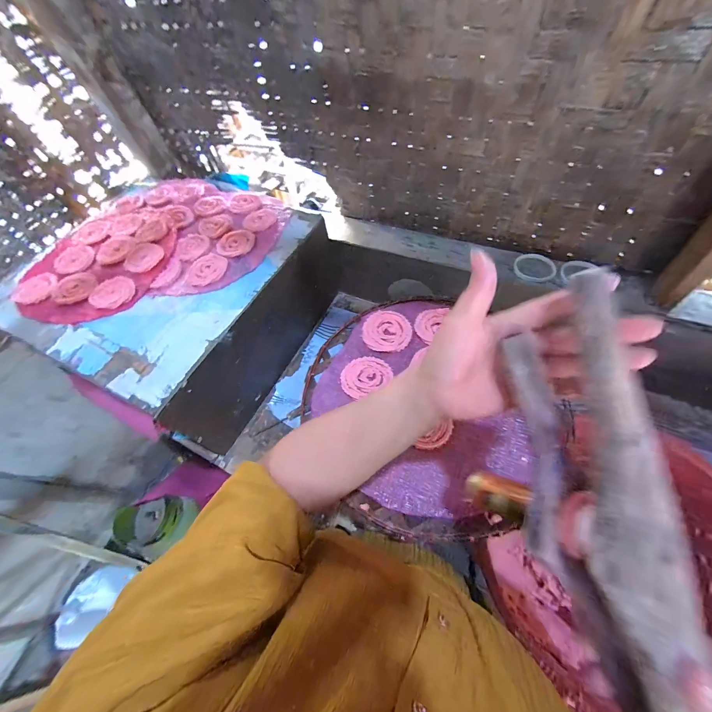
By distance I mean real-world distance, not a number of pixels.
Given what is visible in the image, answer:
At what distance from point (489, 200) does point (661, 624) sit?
2.423 feet

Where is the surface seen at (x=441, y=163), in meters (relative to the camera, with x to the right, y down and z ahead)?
(0.188, -0.424, 0.664)

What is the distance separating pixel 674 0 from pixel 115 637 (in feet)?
2.706

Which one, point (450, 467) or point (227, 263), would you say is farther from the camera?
point (227, 263)

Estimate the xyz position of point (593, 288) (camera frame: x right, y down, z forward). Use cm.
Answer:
(14.4, -4.1, 18.3)

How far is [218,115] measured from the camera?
88.9 cm

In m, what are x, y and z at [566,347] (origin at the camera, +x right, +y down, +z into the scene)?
(0.149, -0.006, 0.214)

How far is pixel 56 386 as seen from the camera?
93.7cm

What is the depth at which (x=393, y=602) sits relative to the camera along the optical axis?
26.0 centimetres

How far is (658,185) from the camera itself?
53.3cm

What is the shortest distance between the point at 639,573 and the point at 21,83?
4.663 ft

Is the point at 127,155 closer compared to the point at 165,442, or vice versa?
the point at 127,155

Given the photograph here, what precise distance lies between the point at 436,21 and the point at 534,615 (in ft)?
2.910

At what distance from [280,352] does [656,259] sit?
82.5cm

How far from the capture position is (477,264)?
0.203 metres

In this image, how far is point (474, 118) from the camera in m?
0.571

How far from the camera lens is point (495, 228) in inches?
28.94

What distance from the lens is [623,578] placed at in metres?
0.162

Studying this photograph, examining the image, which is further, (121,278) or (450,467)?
(121,278)

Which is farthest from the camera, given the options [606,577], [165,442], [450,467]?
[165,442]

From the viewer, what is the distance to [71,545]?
1135 mm

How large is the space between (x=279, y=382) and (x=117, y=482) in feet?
3.388

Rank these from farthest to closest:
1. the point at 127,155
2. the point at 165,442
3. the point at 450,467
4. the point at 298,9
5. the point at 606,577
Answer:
the point at 165,442 → the point at 127,155 → the point at 298,9 → the point at 450,467 → the point at 606,577
